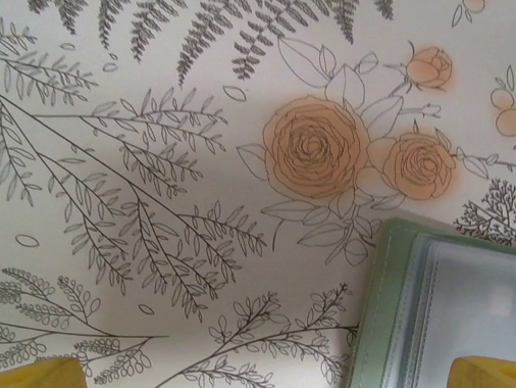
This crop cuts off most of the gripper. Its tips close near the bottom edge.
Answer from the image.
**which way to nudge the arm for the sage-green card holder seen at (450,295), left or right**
Right.

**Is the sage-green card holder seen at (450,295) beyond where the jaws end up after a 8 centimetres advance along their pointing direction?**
no

